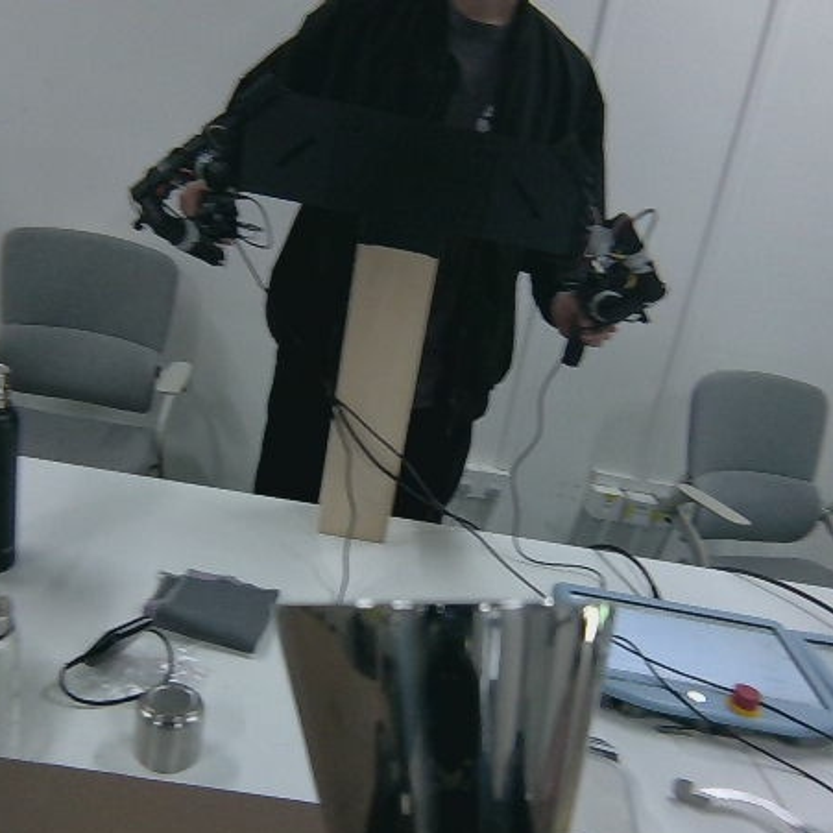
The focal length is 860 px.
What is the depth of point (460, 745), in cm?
18.2
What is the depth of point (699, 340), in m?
2.51
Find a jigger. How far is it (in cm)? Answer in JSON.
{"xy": [444, 712], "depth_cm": 18.2}
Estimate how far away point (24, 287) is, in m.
2.18
